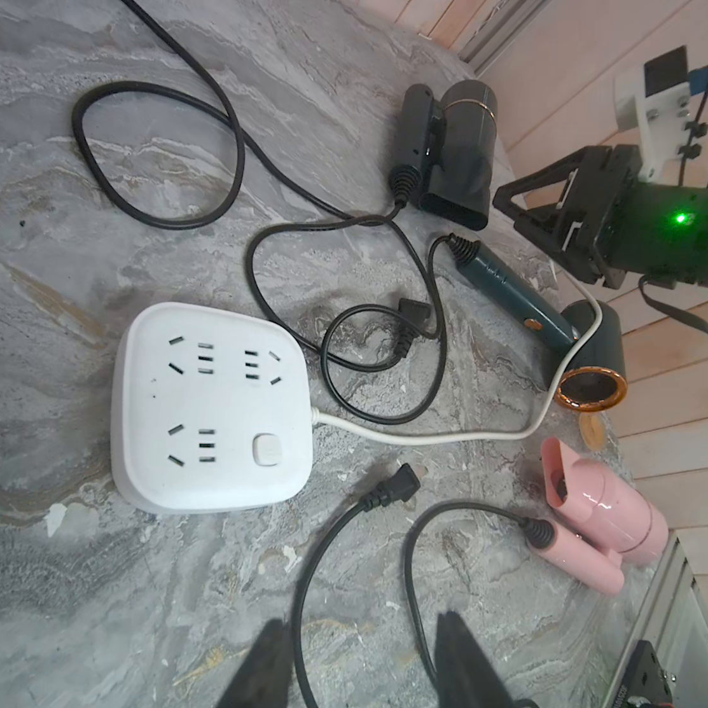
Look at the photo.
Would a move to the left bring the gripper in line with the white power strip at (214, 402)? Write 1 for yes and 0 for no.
1

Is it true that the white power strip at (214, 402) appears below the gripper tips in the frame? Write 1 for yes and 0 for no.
0.

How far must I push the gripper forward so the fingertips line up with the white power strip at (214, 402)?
Still 4.9 inches.

